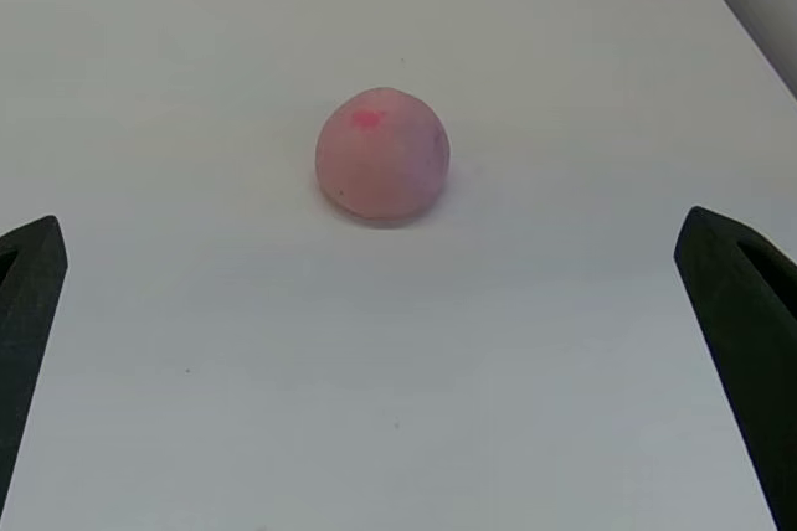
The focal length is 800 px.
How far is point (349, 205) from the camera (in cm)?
37.7
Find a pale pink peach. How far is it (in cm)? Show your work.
Location: (385, 140)
Edge pixels: (317, 143), (446, 165)
Apparent span = sqrt((446 - 317)**2 + (165 - 143)**2) = 131 px
Actual span ~ 6.1 cm
Depth = focal length * actual span / apparent span = 800 * 6.1 / 131 = 37.3 cm
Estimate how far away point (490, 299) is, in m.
0.35
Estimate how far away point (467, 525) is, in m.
0.27
